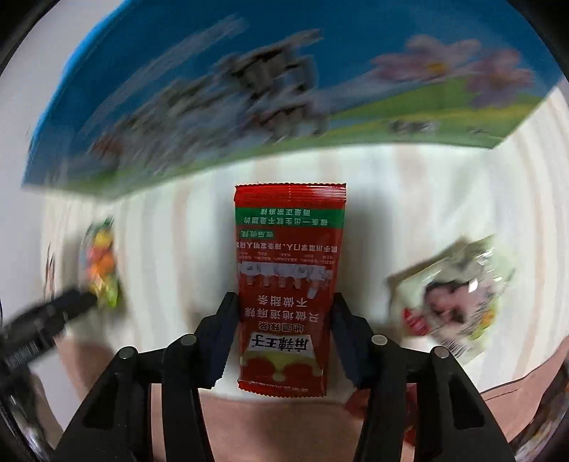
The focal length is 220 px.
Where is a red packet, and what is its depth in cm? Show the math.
Location: (288, 284)
Opposite edges: (238, 290), (334, 290)
Span in pixels = 334 - 238 = 96 px
Actual span ~ 4.6 cm
Depth = focal length * actual span / span in pixels = 220 * 4.6 / 96 = 10.5 cm
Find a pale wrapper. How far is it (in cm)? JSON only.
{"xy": [458, 295], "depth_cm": 8.9}
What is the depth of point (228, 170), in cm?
13.4
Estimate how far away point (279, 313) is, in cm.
10.3
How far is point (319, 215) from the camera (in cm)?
9.2
